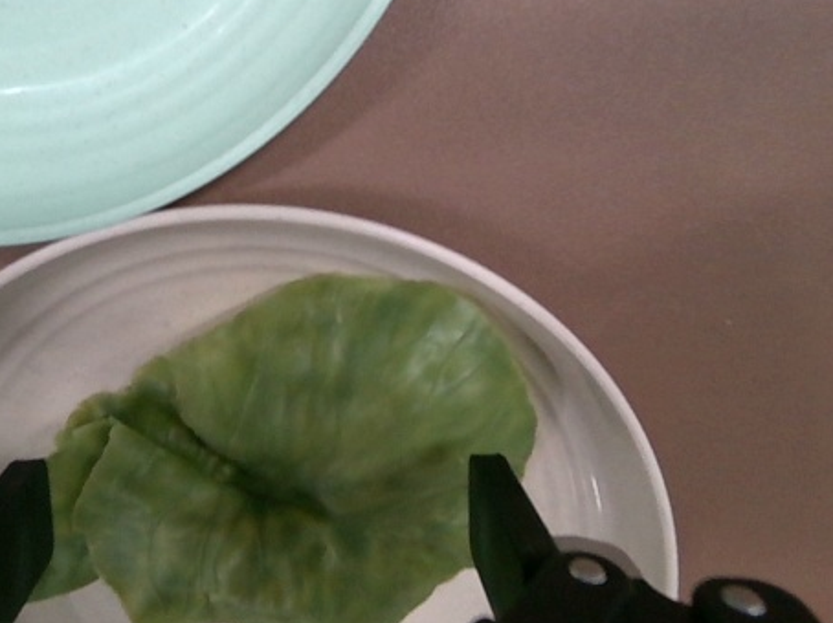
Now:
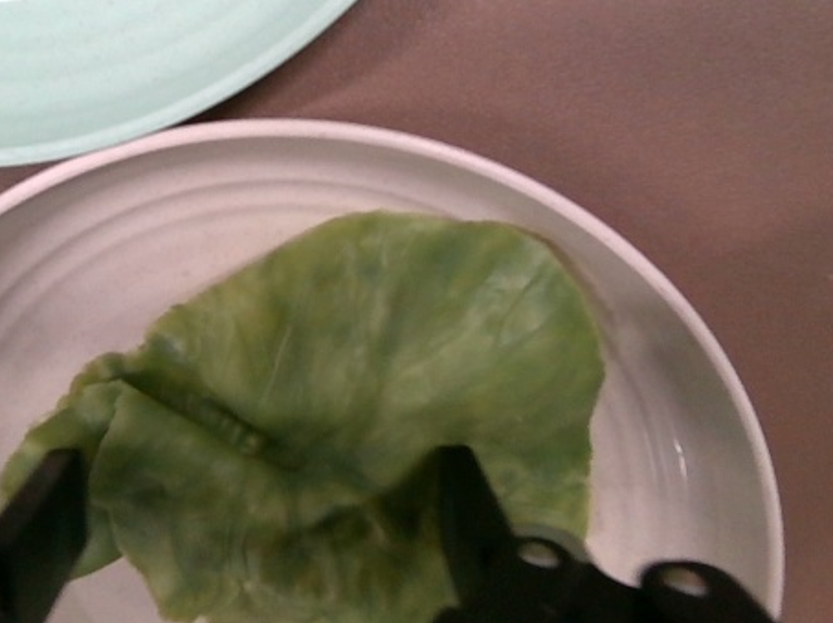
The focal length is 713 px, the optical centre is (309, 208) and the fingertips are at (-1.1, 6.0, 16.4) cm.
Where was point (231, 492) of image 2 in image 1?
[204, 516]
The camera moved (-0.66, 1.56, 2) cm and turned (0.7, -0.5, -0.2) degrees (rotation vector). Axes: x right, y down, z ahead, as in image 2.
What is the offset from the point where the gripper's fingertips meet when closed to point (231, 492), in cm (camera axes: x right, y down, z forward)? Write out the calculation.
Same point in image 1: (204, 516)
Lens distortion: small
Corrected for the turn = (204, 516) rotated by (-0.7, 0.5, 0.2) degrees = (209, 526)
Disparity in y = 526 − 492 = 34 px
Pixels from centre = 526 − 208 = 318 px
Depth = (focal length × move down − pixels from centre × move ahead) / disparity = (713 × 1.56 − 318 × 2) / 34 = (1112.28 − 636) / 34 = 476.28 / 34 = 14.0 cm
Right of the camera = (x − centre x) × depth / focal length = (231 − 309) × 14.0 / 713 = -1.5 cm
Down from the camera = (y − centre y) × depth / focal length = (492 − 208) × 14.0 / 713 = 5.6 cm
Offset = (right, down, depth) − fingertips = (-1.5, 5.6, 14.0) − (-1.1, 6.0, 16.4) = (-0.4, -0.4, -2.4) cm
Is that point where the fingertips would close? yes
